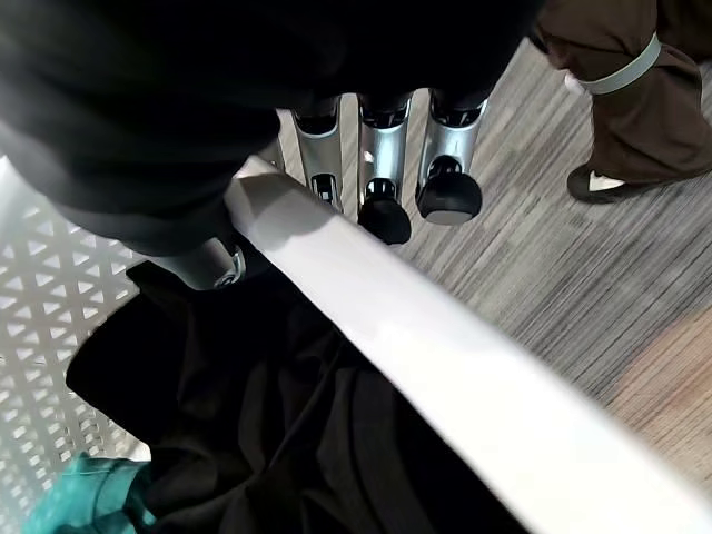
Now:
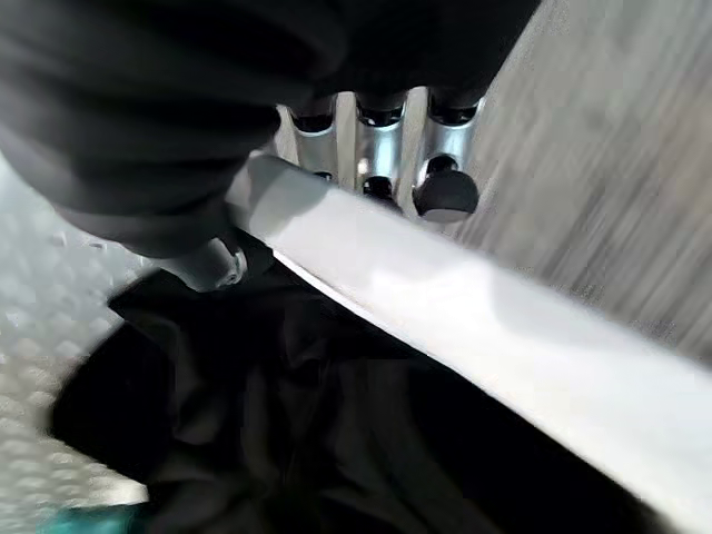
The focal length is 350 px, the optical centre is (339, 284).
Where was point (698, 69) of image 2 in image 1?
[670, 219]
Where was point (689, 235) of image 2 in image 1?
[631, 351]
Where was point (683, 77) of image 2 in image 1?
[657, 222]
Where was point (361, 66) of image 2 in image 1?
on the gripper
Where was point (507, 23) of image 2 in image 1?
on the gripper
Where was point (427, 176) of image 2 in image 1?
on the gripper
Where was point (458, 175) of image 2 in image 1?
on the gripper
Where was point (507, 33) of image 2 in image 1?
on the gripper
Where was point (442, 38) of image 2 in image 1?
on the gripper
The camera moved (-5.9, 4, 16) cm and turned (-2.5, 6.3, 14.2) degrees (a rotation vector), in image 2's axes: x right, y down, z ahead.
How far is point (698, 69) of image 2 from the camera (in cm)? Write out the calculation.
Match in image 1: (670, 219)
Lens distortion: too large to triangulate
Estimated depth ≈ 48.0 cm
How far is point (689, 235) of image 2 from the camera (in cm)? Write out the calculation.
Match in image 1: (631, 351)
Lens distortion: small
With the camera's turn undone = (631, 351) rotated by (2.5, -6.3, -14.2) degrees = (575, 268)
Shift in x = 575 - 689 = -114 px
Pixels from centre = 575 - 339 = 236 px
Depth = (focal length * move right - pixels from centre * move ahead) / shift = (350 * (-5.9) - 236 * 16) / (-114) = (-2065 - 3776) / (-114) = -5841 / (-114) = 51.2 cm
